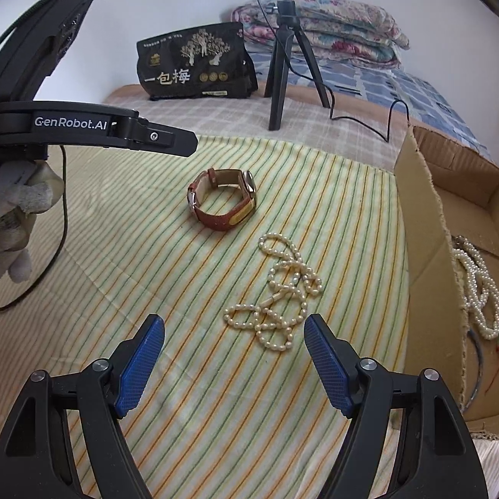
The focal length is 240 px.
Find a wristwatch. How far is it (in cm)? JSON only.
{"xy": [210, 179], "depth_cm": 20.0}
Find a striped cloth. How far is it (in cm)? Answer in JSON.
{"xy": [231, 418], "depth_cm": 11.0}
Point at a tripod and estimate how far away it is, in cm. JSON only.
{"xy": [276, 92], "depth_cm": 25.4}
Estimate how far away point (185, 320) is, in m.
0.144
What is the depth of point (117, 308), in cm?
15.3
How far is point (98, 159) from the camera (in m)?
0.274
